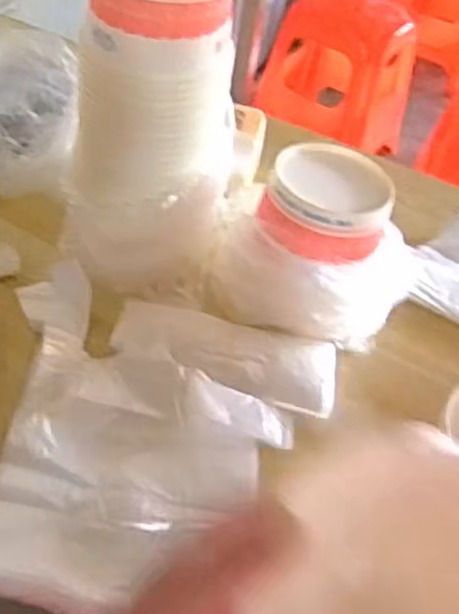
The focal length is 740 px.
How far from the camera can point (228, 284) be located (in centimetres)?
63.4

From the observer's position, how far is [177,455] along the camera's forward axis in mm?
547

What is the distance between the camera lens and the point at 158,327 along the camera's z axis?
611 millimetres

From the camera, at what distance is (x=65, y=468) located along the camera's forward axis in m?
0.531

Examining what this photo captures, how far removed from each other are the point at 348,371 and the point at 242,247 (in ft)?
0.435

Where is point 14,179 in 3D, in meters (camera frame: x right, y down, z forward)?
(-0.213, -0.126, 0.700)

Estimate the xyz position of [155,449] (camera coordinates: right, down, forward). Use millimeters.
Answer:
(-55, 98, 550)

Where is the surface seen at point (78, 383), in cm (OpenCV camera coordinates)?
(-11.7, 5.6, 57.2)

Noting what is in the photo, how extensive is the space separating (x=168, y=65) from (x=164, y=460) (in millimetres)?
279

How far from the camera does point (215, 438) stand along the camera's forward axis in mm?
557

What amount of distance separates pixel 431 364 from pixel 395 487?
1.279 ft

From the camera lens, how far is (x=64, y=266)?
63.0cm

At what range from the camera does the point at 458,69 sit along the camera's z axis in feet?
7.793

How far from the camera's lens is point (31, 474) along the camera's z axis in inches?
20.50

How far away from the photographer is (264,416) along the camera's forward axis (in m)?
0.582
